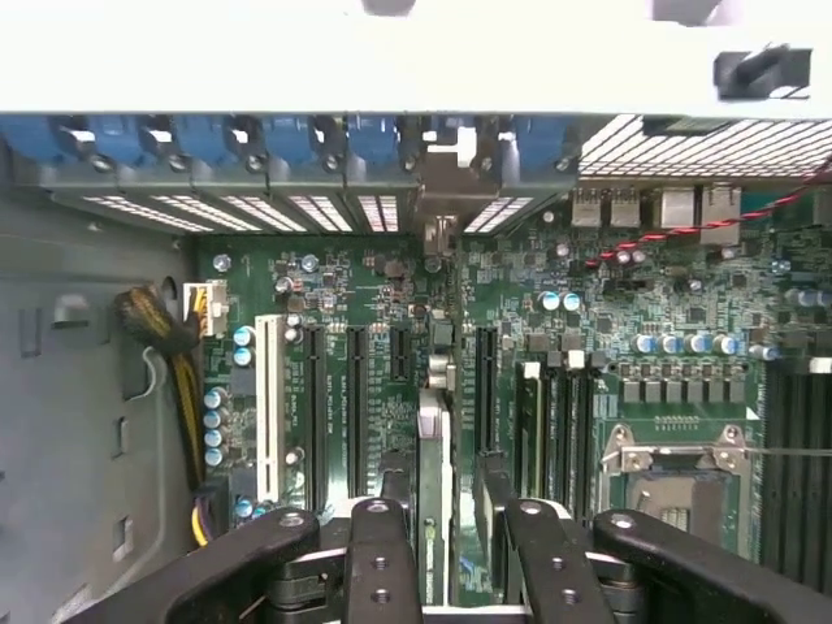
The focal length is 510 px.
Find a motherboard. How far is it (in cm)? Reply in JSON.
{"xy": [599, 356], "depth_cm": 23.1}
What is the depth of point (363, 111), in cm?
9.5
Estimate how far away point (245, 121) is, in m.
0.131
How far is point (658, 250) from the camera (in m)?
0.248
